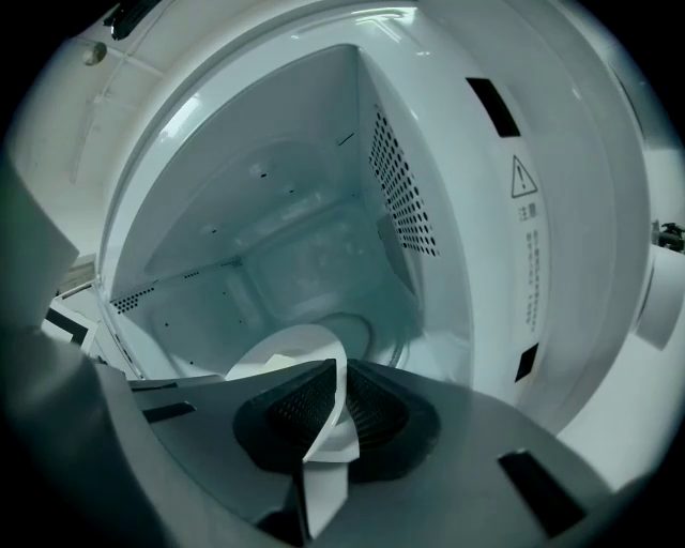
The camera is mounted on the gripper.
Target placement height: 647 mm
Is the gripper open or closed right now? The gripper is closed around a thin white item.
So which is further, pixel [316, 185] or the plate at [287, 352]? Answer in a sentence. Looking at pixel [316, 185] and the plate at [287, 352], the one further back is pixel [316, 185].
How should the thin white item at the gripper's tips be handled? Grip it firmly but gently near its edge and keep it steady so it doesn't slip or knock against the walls.
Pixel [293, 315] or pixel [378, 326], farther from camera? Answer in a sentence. Between pixel [293, 315] and pixel [378, 326], the one lying at greater depth is pixel [293, 315].
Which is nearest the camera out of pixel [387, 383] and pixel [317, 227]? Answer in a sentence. Of pixel [387, 383] and pixel [317, 227], the one in front from the camera's view is pixel [387, 383].
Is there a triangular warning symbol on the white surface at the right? Yes, there is.
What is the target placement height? 647 mm
